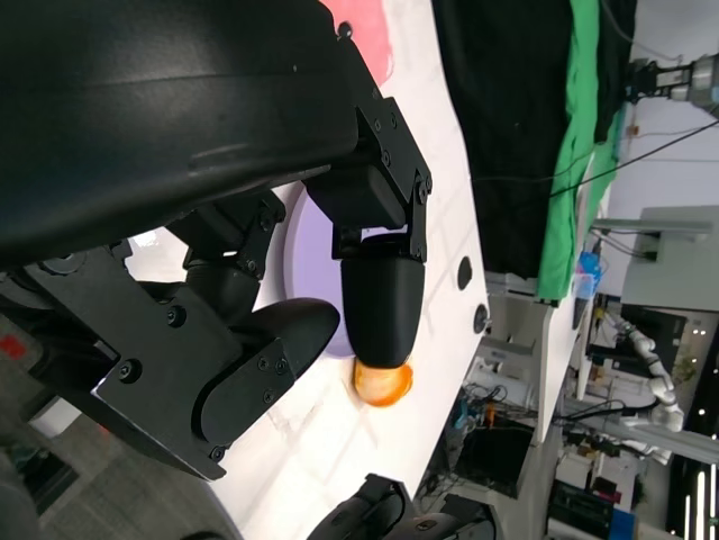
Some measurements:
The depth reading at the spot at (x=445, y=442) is 146.0 cm.
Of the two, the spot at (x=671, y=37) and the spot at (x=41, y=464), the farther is the spot at (x=671, y=37).
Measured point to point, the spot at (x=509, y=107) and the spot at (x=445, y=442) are 106.6 cm apart.
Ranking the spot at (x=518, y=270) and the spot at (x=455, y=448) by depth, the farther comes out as the spot at (x=455, y=448).
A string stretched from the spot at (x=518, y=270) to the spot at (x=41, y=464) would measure 107.3 cm.
